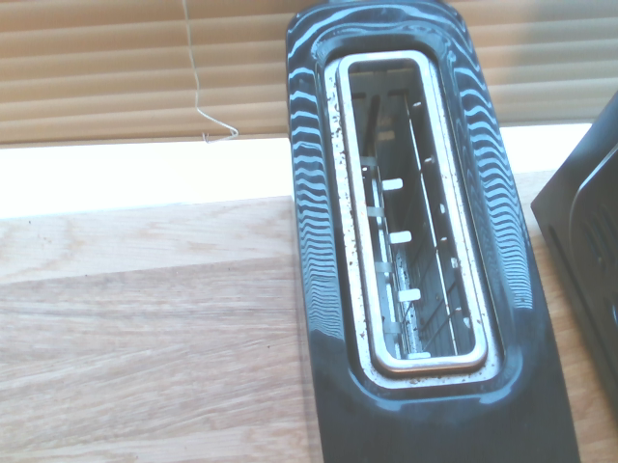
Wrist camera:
Operator: Calculate the distance from the glossy black toaster seen at (415, 251) to the point at (399, 97).
Robot: Best guess: 7.1 cm.
Operator: I need the actual distance from the point at (547, 316) to the point at (487, 305), not the on-screen one.
Robot: Approximately 2.0 cm.
Operator: how far away is the point at (249, 418) from the point at (244, 194)
Robot: Roughly 14.8 cm in a straight line.
